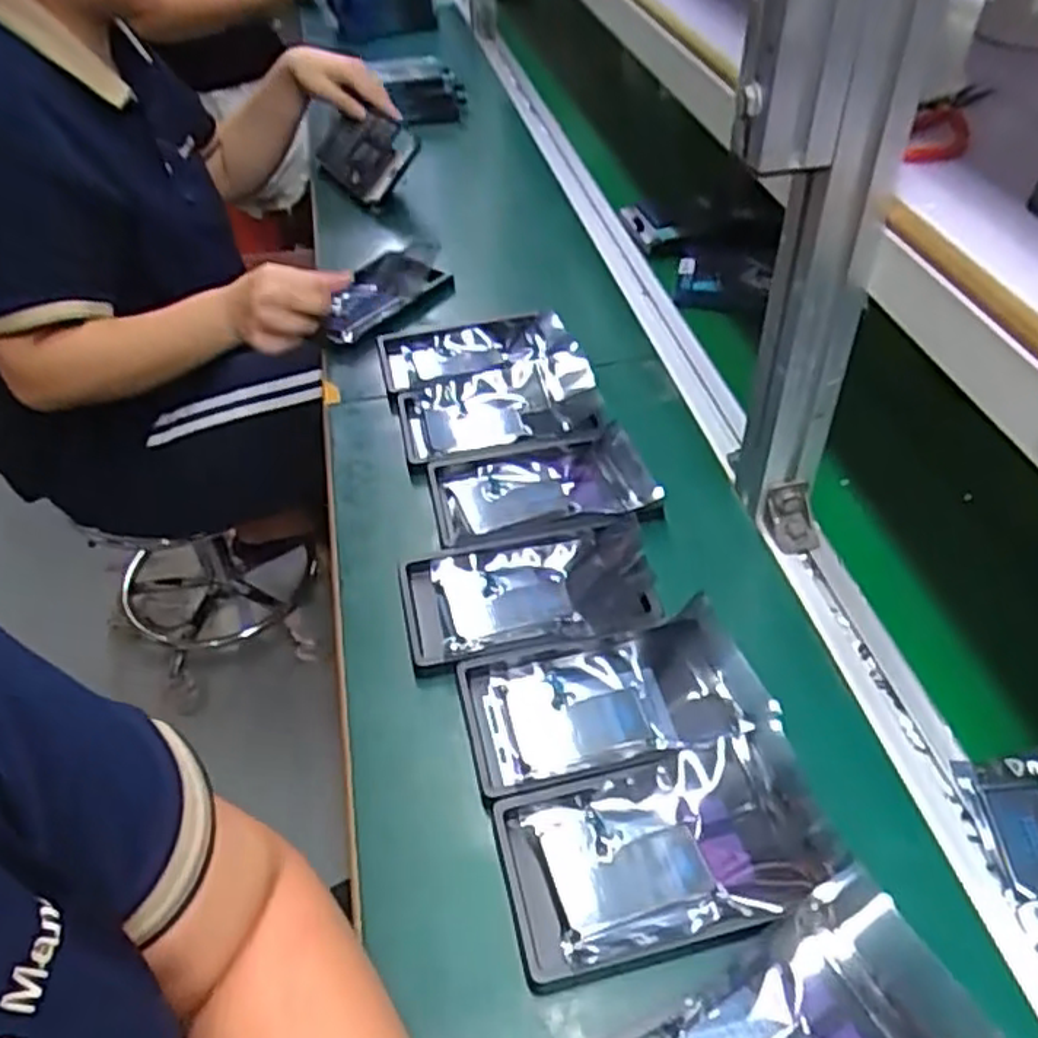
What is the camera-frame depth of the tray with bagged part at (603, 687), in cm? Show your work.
Edges: (466, 730), (748, 663)
Physical span parallel to the image plane ≈ 16.7 cm
Span in the image = √((748 − 466)² + (730 − 663)²) = 290 px
Focal length ≈ 840 px
Depth = focal length × physical span ÷ span in the image = 840 × 16.7 ÷ 290 = 48.4 cm
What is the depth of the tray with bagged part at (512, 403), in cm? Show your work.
Edges: (402, 426), (597, 388)
Physical span parallel to the image plane ≈ 16.2 cm
Span in the image = √((597 − 402)² + (426 − 388)²) = 199 px
Depth = focal length × physical span ÷ span in the image = 840 × 16.2 ÷ 199 = 68.4 cm
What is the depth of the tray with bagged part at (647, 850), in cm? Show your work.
Edges: (516, 935), (836, 845)
Physical span parallel to the image plane ≈ 16.7 cm
Span in the image = √((836 − 516)² + (935 − 845)²) = 332 px
Depth = focal length × physical span ÷ span in the image = 840 × 16.7 ÷ 332 = 42.3 cm
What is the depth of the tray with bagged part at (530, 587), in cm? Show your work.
Edges: (405, 622), (649, 566)
Physical span parallel to the image plane ≈ 16.3 cm
Span in the image = √((649 − 405)² + (622 − 566)²) = 250 px
Depth = focal length × physical span ÷ span in the image = 840 × 16.3 ÷ 250 = 54.8 cm
